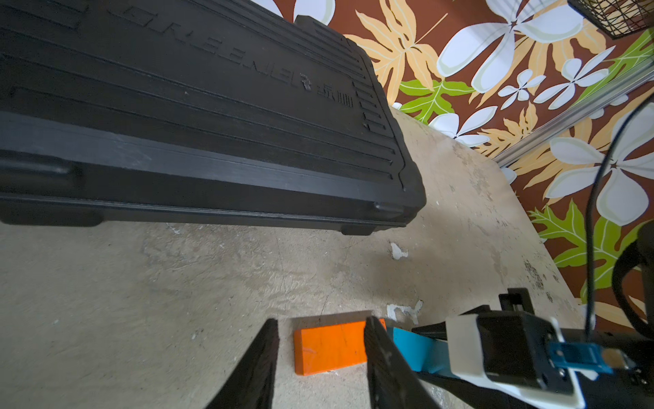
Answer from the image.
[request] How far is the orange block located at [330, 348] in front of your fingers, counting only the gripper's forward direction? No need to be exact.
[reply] Approx. 5 centimetres
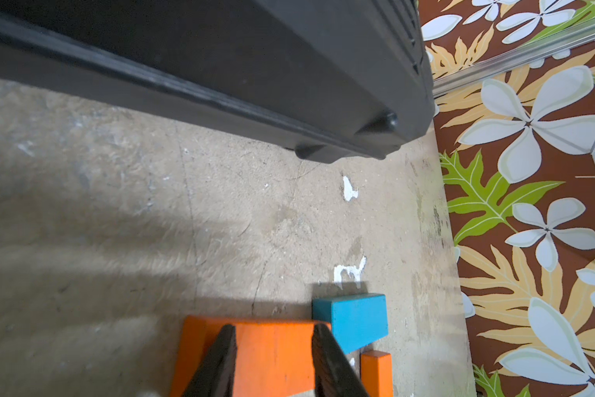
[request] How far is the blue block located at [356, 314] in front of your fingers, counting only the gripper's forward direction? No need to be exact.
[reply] Approx. 6 centimetres
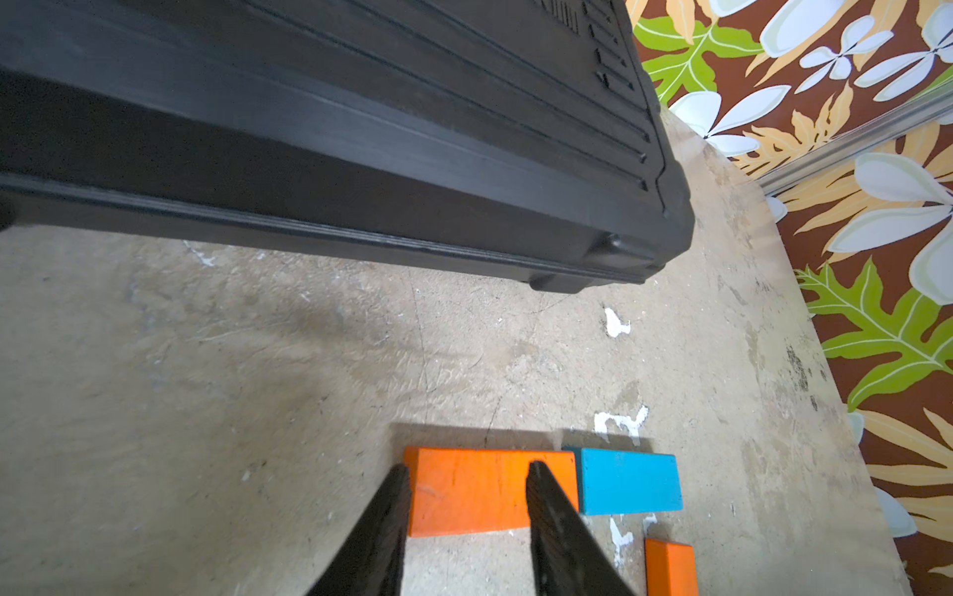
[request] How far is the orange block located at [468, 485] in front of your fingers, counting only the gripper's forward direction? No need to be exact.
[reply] Approx. 3 centimetres
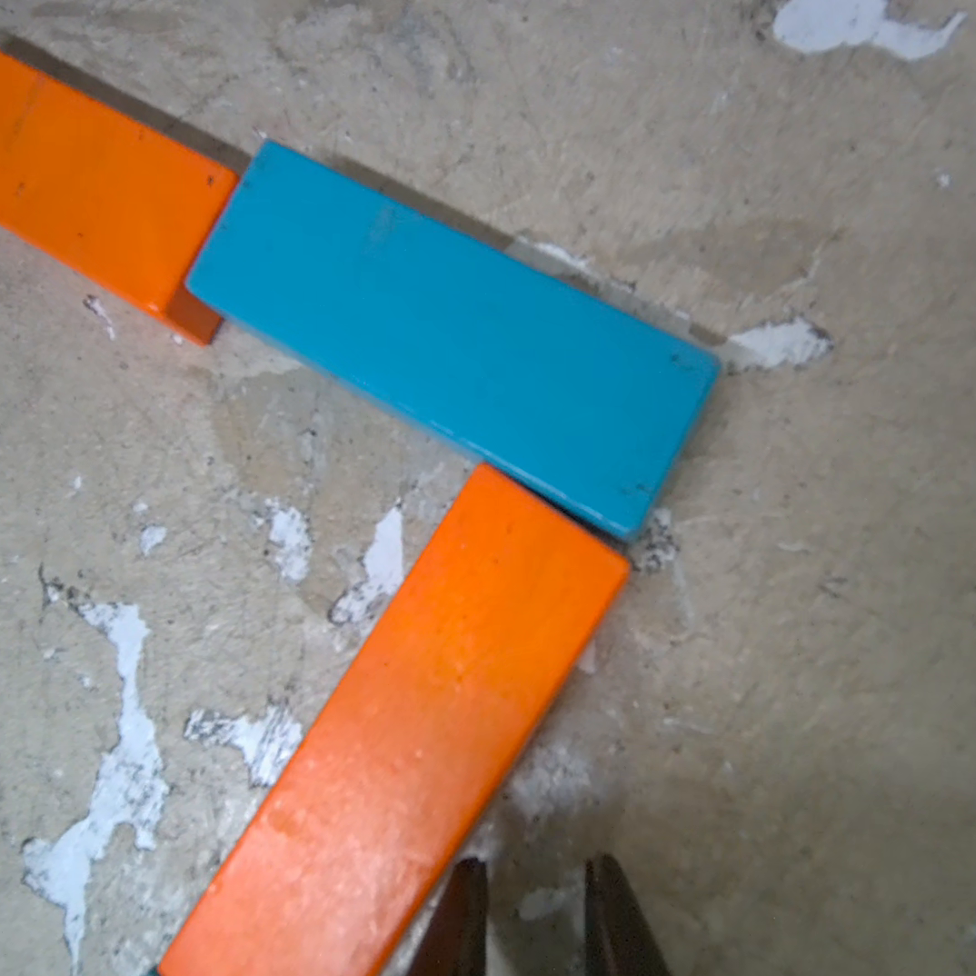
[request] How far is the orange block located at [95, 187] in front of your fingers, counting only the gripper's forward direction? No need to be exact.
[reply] Approx. 7 centimetres
